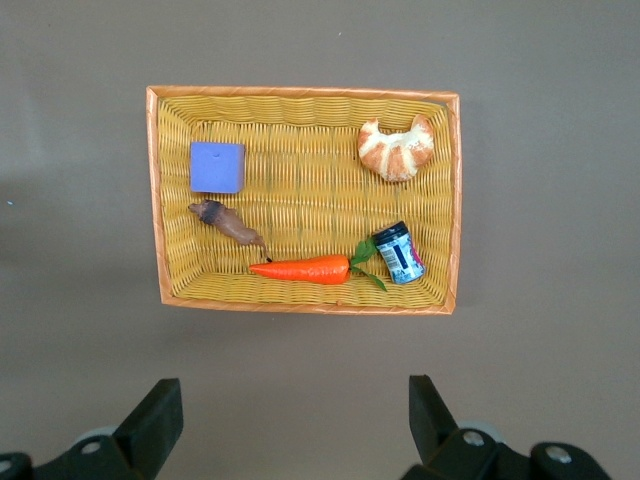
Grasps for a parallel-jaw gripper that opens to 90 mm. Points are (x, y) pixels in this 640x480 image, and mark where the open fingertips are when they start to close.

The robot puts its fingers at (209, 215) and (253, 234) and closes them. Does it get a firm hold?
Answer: No

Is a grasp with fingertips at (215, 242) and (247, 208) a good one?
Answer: Yes

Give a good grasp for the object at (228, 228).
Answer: [[214, 241], [241, 202]]

